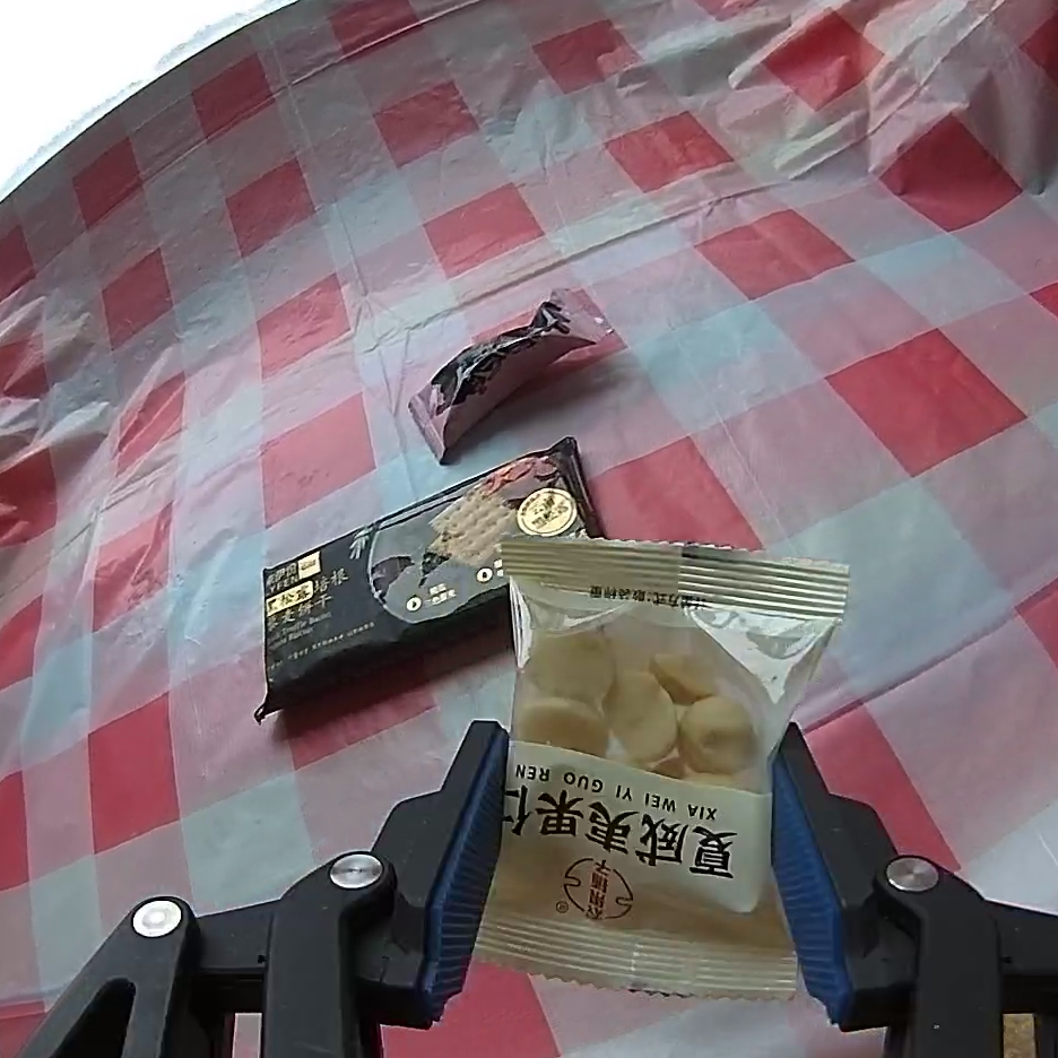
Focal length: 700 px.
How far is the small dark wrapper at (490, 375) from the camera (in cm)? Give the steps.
Actual span ≈ 8.3 cm
Edges: (418, 430), (587, 304)
Apparent span = √((587 − 418)² + (430 − 304)²) = 211 px
Depth = focal length × actual span / apparent span = 700 × 8.3 / 211 = 27.5 cm
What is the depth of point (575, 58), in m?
0.361
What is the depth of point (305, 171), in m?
0.357
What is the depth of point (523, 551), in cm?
12.8
